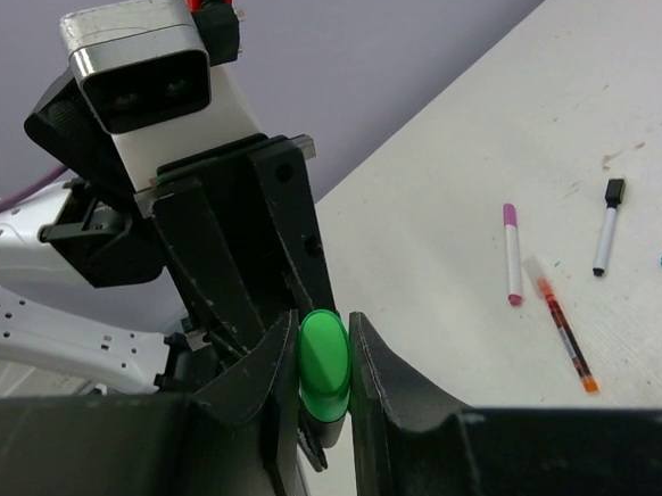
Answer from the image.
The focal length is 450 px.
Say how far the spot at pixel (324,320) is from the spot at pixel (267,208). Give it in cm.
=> Roughly 6.7 centimetres.
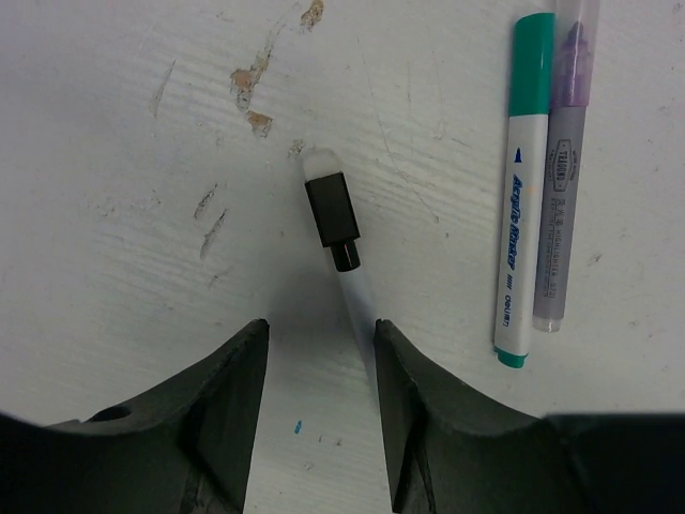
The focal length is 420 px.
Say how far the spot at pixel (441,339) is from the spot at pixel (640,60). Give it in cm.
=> Roughly 12.1 centimetres.
